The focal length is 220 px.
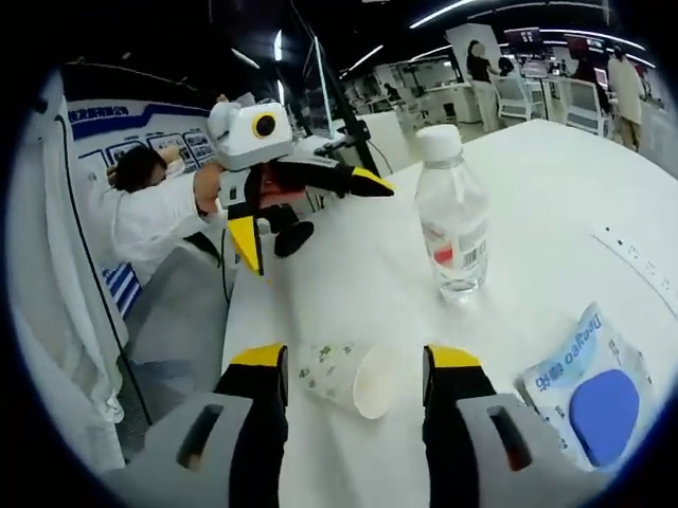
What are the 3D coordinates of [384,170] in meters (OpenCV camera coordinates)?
(0.298, -0.684, 1.896)

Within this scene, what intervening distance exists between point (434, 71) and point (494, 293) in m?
5.63

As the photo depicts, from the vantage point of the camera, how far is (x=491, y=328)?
6.95 inches

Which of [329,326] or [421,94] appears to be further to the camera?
[421,94]

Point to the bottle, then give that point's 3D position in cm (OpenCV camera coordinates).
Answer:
(453,222), at (7.5, -1.8, 15.0)

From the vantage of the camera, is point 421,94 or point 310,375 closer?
point 310,375

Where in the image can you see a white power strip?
(641, 259)

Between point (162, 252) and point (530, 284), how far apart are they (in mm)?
502

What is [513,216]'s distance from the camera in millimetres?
272

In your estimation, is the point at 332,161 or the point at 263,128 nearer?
the point at 263,128

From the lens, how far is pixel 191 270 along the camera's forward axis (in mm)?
389

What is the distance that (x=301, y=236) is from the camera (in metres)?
0.45

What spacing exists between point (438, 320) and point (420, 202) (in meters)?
0.13

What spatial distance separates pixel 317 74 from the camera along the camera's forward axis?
1.222 ft

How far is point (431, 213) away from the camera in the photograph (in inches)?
6.23

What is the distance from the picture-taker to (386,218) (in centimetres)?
40.6

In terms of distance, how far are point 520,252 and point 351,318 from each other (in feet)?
0.76

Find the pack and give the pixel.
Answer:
[592, 397]

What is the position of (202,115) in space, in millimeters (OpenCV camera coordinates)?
(-3005, -2688, 3219)

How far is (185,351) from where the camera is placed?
26.2 centimetres

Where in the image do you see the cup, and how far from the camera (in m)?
(344, 381), 0.134 m
